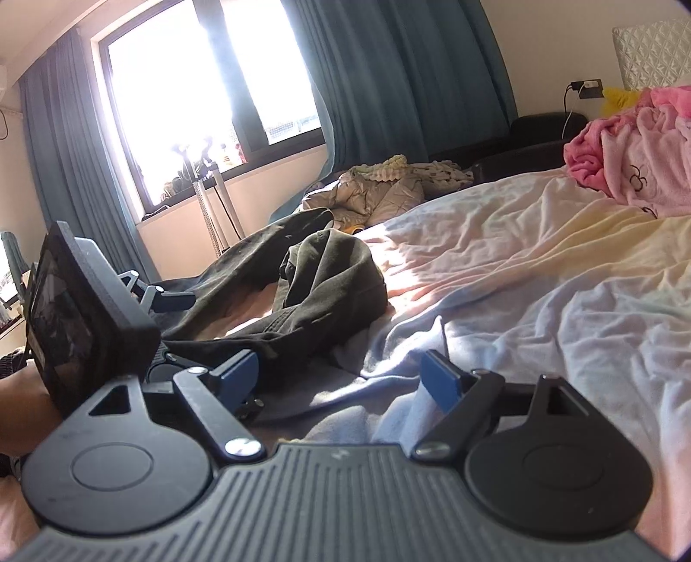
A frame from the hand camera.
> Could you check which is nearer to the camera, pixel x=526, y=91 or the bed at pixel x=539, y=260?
the bed at pixel x=539, y=260
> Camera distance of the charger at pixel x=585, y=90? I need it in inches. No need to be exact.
36 in
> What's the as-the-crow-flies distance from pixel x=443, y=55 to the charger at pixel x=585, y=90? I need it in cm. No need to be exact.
84 cm
